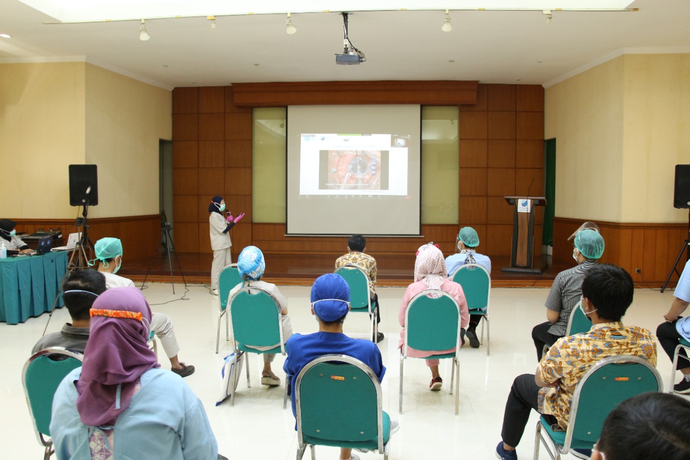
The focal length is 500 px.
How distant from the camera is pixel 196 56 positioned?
8062 mm

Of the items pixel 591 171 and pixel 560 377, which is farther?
pixel 591 171

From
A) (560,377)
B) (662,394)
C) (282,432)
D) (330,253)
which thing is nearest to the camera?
(662,394)

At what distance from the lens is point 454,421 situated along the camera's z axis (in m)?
3.16

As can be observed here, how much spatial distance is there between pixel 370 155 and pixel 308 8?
4316mm

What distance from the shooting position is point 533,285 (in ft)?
24.9

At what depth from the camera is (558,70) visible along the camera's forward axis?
8.87 meters

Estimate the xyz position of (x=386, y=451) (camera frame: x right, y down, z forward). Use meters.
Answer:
(0.18, 0.98, 2.21)

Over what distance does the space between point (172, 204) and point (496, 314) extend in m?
7.59

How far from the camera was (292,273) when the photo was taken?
807 centimetres

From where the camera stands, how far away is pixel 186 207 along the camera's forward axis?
34.8ft

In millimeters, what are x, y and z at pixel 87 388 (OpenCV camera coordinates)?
(-690, 425, 1341)

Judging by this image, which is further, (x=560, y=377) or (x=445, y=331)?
(x=445, y=331)

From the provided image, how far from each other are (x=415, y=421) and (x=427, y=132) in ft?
25.3

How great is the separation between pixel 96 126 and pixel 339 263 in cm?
582

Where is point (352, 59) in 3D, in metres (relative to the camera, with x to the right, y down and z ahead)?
(0.09, -2.10, 6.16)

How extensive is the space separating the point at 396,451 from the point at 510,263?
5959mm

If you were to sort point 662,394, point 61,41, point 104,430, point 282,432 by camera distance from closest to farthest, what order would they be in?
point 662,394
point 104,430
point 282,432
point 61,41

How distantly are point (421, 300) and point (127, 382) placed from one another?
2.11 metres

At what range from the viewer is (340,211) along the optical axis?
10086 mm

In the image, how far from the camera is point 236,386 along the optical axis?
3.62 m

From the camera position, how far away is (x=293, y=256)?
33.0 feet

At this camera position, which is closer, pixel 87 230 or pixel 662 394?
pixel 662 394
